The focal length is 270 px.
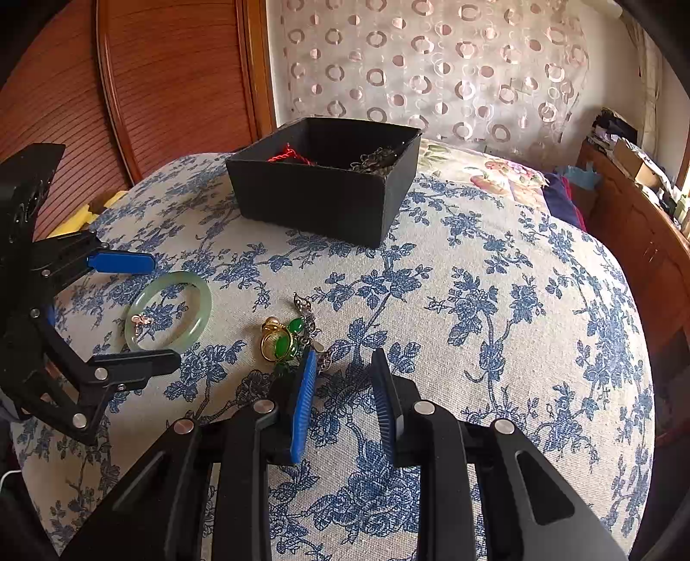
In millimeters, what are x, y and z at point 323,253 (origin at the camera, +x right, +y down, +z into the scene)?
(-14, -26, 183)

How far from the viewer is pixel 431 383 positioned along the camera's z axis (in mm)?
121

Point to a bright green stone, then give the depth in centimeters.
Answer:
(280, 343), 13.4 centimeters

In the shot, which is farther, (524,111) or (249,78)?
(524,111)

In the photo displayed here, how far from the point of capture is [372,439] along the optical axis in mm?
105

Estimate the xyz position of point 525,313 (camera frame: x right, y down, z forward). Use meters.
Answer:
(0.118, 0.015, 0.144)

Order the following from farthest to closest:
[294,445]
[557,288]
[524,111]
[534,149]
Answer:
[534,149]
[524,111]
[557,288]
[294,445]

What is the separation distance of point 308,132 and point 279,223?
4.93 inches

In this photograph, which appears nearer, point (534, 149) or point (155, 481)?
point (155, 481)

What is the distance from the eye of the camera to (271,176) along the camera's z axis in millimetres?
169

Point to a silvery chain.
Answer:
(308,319)

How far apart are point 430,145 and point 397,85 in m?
0.884

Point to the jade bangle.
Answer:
[169,312]

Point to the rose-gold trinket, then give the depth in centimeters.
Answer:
[140,320], 13.9 centimeters

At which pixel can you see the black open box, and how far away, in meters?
[324, 186], 0.160 meters

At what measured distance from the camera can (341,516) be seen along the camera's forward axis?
0.269 ft

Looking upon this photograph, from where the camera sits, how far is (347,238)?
18.6cm

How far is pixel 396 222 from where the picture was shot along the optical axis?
0.669 ft

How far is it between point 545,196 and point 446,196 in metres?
0.983

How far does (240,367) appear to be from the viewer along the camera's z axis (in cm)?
12.9

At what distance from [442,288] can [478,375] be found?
0.061m

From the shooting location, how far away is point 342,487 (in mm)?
91
